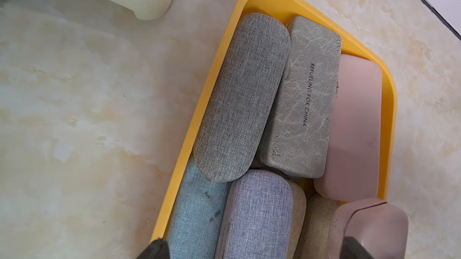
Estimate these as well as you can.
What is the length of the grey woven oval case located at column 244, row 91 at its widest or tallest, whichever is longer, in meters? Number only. 0.157
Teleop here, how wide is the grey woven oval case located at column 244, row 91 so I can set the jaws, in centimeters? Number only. 5.4
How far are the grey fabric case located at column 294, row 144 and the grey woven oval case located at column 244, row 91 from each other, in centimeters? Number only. 7.1
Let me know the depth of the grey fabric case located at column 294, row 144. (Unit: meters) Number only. 0.235
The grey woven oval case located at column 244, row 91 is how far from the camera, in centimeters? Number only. 21.5
